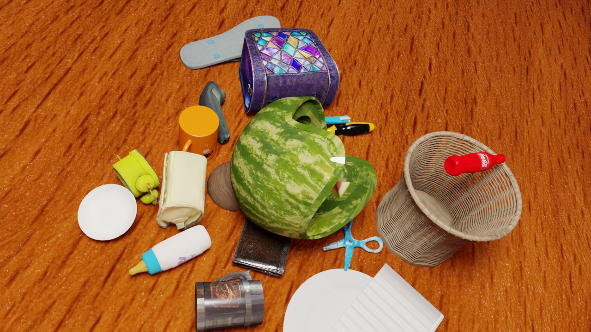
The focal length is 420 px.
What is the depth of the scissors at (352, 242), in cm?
86.2
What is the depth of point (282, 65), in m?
0.922
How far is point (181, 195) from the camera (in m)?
0.743
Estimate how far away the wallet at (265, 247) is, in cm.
80.9
